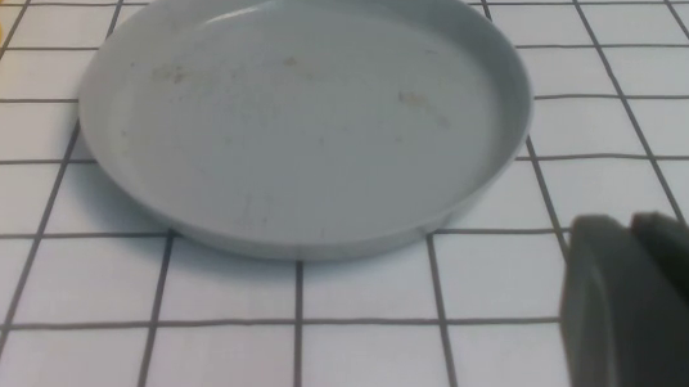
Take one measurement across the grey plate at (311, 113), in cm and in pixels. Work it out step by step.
True size ≈ 18.9 cm
Opposite edges: (80, 113), (530, 113)
Apparent size = 530 − 80 = 450 px
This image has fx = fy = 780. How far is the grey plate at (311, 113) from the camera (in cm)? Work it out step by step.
Distance = focal length × true size ÷ apparent size = 780 × 18.9 ÷ 450 = 32.8 cm
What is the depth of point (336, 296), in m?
0.280
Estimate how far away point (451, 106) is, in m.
0.357
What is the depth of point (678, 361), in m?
0.076
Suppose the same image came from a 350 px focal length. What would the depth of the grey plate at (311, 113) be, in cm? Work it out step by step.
Distance = focal length × true size ÷ apparent size = 350 × 18.9 ÷ 450 = 14.7 cm
